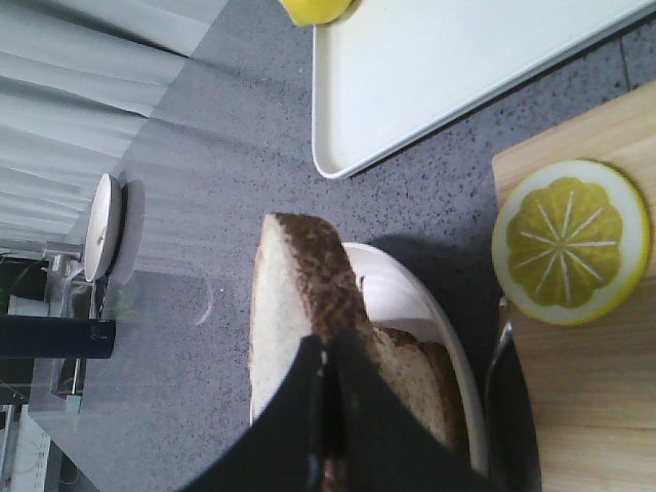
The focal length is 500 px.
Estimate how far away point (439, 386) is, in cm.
21.8
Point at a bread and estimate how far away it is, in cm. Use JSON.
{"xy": [305, 292], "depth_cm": 13.5}
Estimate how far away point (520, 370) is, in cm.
20.8
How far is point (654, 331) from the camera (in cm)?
15.6
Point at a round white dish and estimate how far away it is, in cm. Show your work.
Location: (106, 207)
Endpoints: (94, 280), (113, 177)
Size in pixels = √((113 − 94)² + (280 − 177)²) = 105 px
Real size ≈ 20.2 cm
Depth = focal length × real size / size in pixels = 500 × 20.2 / 105 = 96.2 cm
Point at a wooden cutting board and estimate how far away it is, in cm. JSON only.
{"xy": [588, 373], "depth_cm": 17.1}
